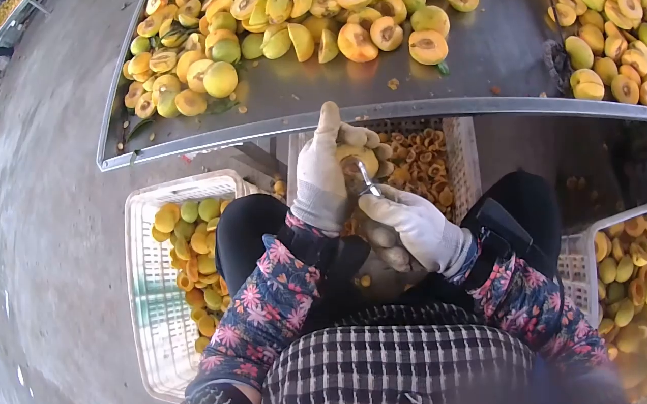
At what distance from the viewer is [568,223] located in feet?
2.200

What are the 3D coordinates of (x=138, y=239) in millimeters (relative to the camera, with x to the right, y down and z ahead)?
(-478, 93, 704)

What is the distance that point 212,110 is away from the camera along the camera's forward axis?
1.687 feet

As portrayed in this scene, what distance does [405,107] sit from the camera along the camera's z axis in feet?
1.261

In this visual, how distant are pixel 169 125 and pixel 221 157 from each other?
460mm

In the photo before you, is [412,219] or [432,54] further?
[432,54]

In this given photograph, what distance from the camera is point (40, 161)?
1263 mm

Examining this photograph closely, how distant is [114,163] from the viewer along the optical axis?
1.640 ft

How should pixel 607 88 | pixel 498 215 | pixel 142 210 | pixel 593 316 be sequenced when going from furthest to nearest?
pixel 142 210
pixel 593 316
pixel 607 88
pixel 498 215

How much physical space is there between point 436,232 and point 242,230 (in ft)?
0.856

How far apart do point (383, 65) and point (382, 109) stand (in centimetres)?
12.9

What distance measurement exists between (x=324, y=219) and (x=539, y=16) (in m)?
0.547

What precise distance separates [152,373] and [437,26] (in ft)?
3.157

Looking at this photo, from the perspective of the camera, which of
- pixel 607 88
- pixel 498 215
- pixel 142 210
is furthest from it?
pixel 142 210

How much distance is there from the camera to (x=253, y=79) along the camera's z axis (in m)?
0.533

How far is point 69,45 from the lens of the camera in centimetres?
135.8

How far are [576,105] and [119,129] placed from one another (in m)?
0.832

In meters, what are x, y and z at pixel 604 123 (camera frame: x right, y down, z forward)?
(0.854, -0.252, 0.645)

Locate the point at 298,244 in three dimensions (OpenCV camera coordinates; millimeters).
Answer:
(-26, 45, 325)

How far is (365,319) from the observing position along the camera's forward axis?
39.5 cm

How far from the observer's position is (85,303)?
40.66 inches

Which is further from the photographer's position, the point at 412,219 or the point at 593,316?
the point at 593,316

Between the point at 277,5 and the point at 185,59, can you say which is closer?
the point at 277,5
